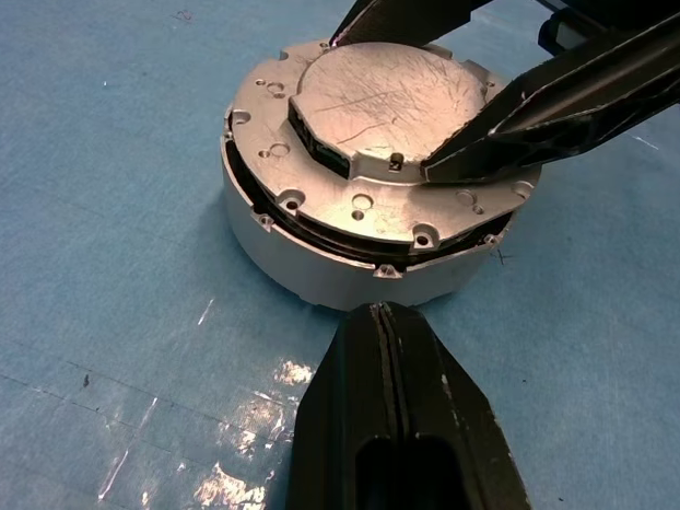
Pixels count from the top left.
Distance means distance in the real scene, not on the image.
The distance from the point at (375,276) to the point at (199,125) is 10.1 centimetres.
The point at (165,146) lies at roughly 15.5 centimetres from the camera.
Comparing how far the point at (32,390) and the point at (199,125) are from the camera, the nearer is the point at (32,390).
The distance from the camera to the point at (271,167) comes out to 10.9 centimetres.
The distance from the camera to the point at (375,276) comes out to 10.8 centimetres.
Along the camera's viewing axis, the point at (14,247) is 12.1 centimetres out.
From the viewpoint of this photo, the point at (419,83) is 12.5 centimetres away.
